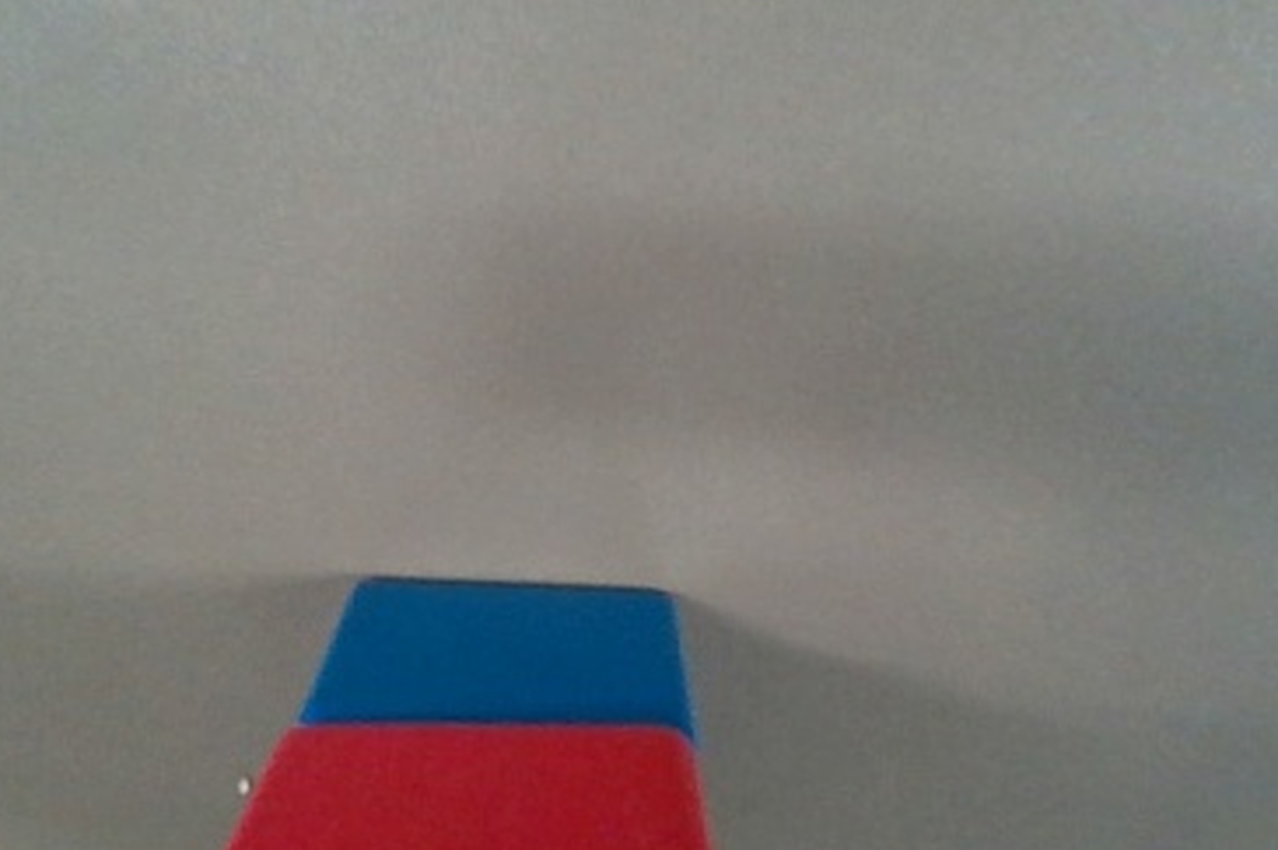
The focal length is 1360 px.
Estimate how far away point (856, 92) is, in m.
0.184
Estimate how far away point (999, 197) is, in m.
0.188
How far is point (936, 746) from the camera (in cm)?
21.4
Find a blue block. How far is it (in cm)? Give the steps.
Position in the image: (439, 652)
Endpoints: (329, 649), (679, 662)
Size in pixels = √((679 − 329)² + (662 − 649)²) = 350 px
Physical size ≈ 4.8 cm
Distance = focal length × physical size / size in pixels = 1360 × 4.8 / 350 = 18.7 cm
